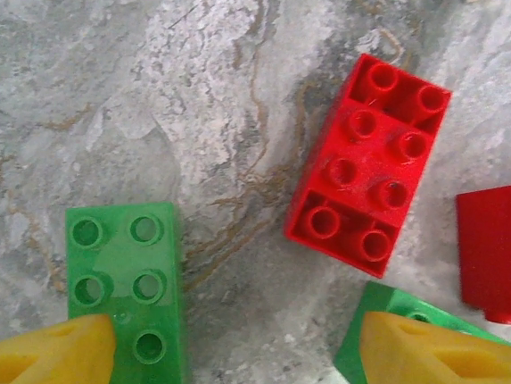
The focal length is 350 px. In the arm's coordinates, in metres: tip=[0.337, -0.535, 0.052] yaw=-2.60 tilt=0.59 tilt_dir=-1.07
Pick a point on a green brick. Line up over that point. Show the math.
Green brick: pixel (127, 294)
Spot straight below the gripper: (232, 315)
Offset right in the image ≈ -0.029 m
Offset up in the image ≈ 0.010 m
Image right, in the arm's axes = (cos(yaw), sin(yaw)) = (cos(-2.60), sin(-2.60)) = (-0.857, -0.516)
Image up, in the arm's axes = (-sin(yaw), cos(yaw)) = (0.516, -0.857)
Move = offset right · image right + offset up · image up = -0.029 · (-0.857, -0.516) + 0.010 · (0.516, -0.857) = (0.030, 0.006) m
Target = tip + move = (0.337, -0.535) + (0.030, 0.006) = (0.367, -0.529) m
Length of the move = √(0.030² + 0.006²) = 0.031 m
Lined up before the move (within 0.02 m)? 0.031 ≥ 0.02, so no
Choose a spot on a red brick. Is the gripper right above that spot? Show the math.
Red brick: pixel (369, 164)
Spot straight below the gripper: (232, 315)
Offset right in the image ≈ 0.041 m
Offset up in the image ≈ 0.048 m
Image right, in the arm's axes = (cos(yaw), sin(yaw)) = (cos(-2.60), sin(-2.60)) = (-0.857, -0.516)
Image up, in the arm's axes = (-sin(yaw), cos(yaw)) = (0.516, -0.857)
Move = offset right · image right + offset up · image up = 0.041 · (-0.857, -0.516) + 0.048 · (0.516, -0.857) = (-0.010, -0.062) m
Target = tip + move = (0.337, -0.535) + (-0.010, -0.062) = (0.327, -0.597) m
Length of the move = √((-0.010)² + (-0.062)²) = 0.063 m
Lined up (within 0.02 m)? 0.063 ≥ 0.02, so no
